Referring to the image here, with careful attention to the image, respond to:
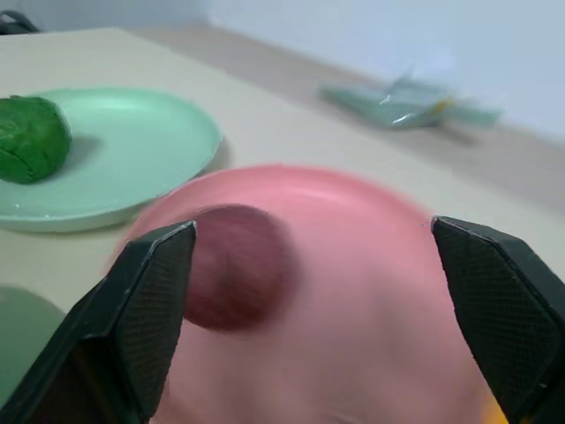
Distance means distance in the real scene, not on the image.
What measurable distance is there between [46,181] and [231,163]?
0.454 ft

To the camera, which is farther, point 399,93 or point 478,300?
point 399,93

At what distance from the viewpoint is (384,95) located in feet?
1.431

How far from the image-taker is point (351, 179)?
10.13 inches

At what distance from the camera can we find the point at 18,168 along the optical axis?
0.230 metres

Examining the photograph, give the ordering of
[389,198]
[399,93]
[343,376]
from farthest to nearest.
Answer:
[399,93]
[389,198]
[343,376]

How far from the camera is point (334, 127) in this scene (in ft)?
1.281

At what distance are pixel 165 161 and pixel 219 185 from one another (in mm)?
62

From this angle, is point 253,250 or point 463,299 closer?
point 463,299

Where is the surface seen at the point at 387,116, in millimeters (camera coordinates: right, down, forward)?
(130, -113, 410)

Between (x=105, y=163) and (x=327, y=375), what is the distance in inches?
8.94

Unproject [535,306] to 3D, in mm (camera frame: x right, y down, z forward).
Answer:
(46, 17, 62)

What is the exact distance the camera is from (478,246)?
0.079m

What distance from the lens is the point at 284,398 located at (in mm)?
148

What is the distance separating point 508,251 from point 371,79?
0.504 metres

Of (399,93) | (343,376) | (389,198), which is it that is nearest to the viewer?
(343,376)

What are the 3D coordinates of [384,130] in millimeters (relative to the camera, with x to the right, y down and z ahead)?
(122, -94, 400)

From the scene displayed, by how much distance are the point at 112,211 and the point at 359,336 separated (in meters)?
0.157

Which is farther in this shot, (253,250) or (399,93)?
(399,93)

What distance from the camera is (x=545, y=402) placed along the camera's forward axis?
6.1 cm

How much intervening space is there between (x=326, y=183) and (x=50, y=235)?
18.5 centimetres

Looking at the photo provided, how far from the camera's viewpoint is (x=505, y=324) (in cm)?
6.9

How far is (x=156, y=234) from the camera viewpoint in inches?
3.29
